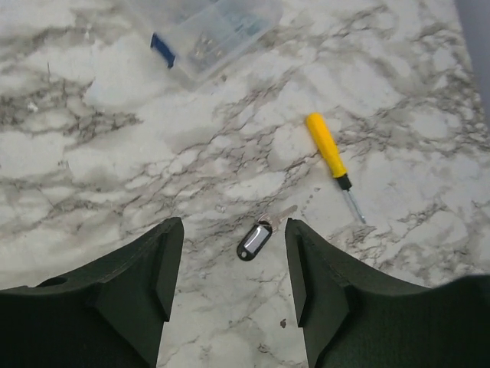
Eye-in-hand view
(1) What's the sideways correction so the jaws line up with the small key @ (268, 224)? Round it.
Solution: Looks like 0.03 meters to the right.
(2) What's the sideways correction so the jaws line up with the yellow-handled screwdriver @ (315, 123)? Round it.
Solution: Looks like 0.09 meters to the right.
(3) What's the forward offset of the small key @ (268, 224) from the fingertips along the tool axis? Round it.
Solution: Estimated 0.10 meters.
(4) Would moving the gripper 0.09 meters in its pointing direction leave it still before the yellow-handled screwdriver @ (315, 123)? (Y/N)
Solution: Y.
